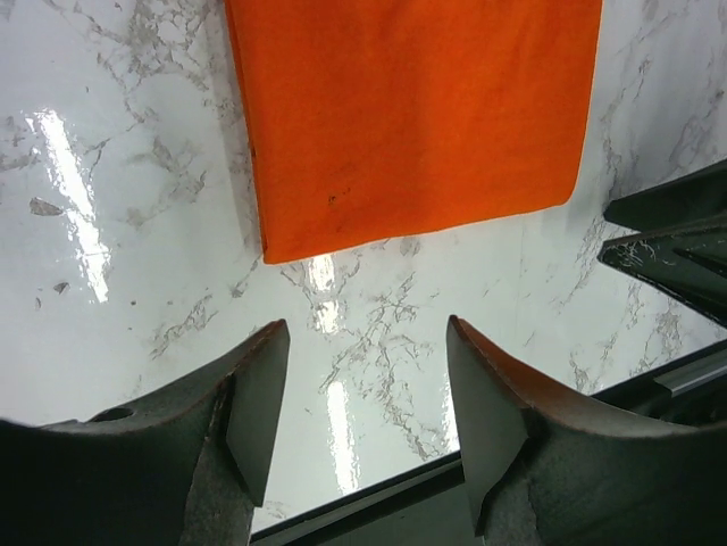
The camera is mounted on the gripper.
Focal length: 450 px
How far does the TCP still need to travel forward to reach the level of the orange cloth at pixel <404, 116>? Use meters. 0.097 meters
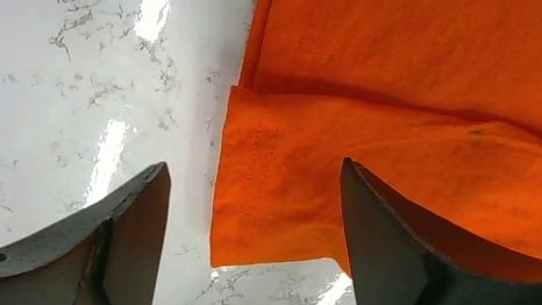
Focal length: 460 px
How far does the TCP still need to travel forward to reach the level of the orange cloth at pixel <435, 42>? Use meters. 0.051 meters
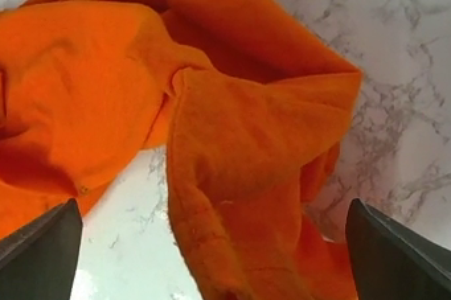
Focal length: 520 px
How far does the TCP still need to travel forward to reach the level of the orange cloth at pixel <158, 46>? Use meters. 0.037 meters
